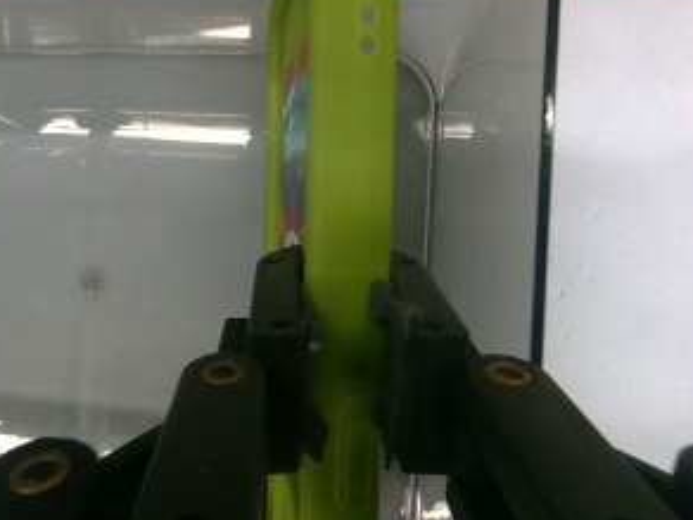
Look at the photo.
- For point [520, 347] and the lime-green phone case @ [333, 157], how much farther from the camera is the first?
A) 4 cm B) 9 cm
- B
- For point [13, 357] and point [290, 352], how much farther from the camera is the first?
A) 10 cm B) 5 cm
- A
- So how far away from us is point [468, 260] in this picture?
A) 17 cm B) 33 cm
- A
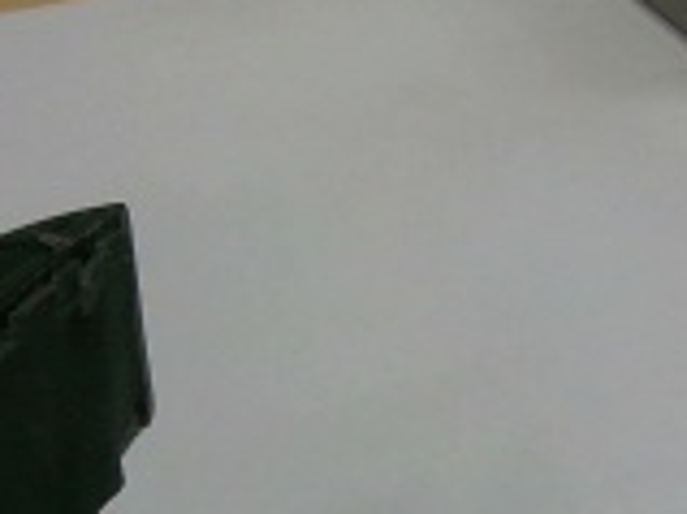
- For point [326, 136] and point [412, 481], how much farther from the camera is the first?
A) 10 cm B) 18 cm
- A
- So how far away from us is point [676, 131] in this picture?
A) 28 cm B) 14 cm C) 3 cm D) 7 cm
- A
